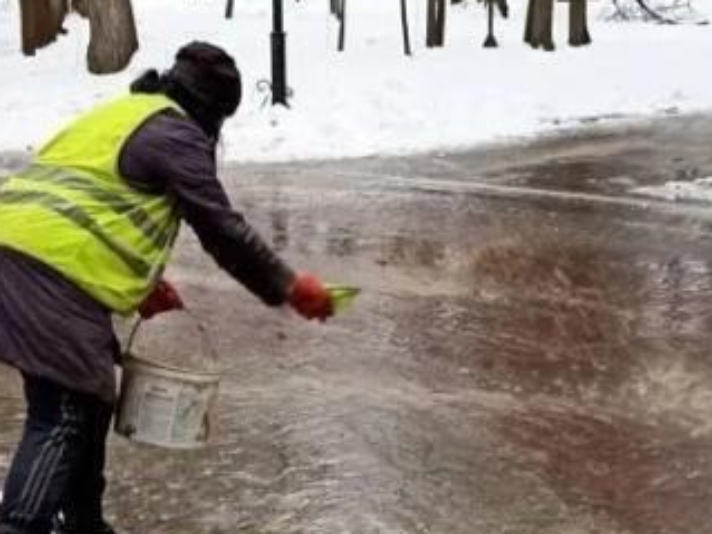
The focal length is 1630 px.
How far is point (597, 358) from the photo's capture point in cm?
780

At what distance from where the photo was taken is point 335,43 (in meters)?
31.9

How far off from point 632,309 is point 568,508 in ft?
11.7

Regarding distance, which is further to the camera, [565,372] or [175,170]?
[565,372]

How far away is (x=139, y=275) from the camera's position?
424cm

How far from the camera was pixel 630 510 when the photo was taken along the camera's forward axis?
5.52 m

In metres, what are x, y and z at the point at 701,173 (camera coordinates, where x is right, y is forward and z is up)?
(3.12, 14.92, 0.85)

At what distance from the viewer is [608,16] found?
42.7 metres

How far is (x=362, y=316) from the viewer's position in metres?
8.82

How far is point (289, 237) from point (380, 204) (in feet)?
6.10

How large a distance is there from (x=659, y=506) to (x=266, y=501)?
1.33 meters

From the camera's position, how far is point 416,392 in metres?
7.16

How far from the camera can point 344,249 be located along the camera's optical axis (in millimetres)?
11042

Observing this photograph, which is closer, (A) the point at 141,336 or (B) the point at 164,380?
(B) the point at 164,380

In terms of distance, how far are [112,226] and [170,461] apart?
2103 mm

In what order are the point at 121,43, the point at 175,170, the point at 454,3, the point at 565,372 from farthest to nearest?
the point at 454,3 > the point at 121,43 > the point at 565,372 > the point at 175,170

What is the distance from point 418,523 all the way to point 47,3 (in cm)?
2613

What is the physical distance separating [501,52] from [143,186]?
79.8 feet

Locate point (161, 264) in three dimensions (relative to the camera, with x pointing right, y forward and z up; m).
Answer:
(-0.51, 4.30, 0.01)

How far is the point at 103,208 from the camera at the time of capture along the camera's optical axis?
4.12m

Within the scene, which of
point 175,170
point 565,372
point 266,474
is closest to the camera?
point 175,170

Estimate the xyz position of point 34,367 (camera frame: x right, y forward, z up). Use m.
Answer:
(-0.82, 4.16, -0.26)
